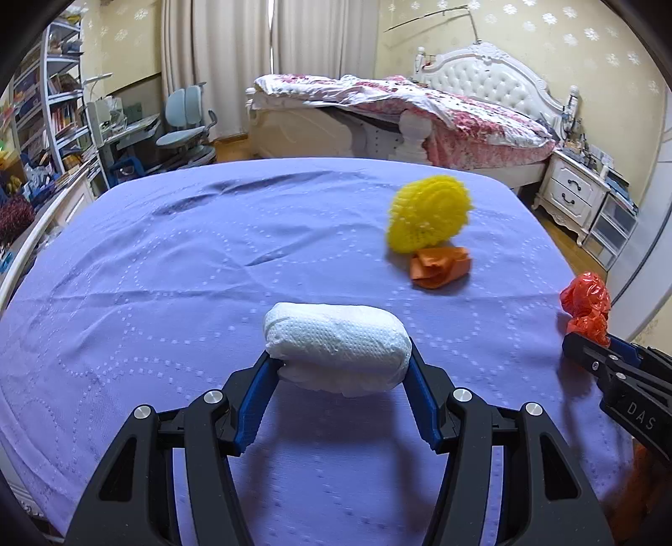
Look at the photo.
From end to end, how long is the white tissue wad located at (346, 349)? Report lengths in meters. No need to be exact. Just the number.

0.06

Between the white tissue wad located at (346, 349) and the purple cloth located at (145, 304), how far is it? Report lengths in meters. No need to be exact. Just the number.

0.17

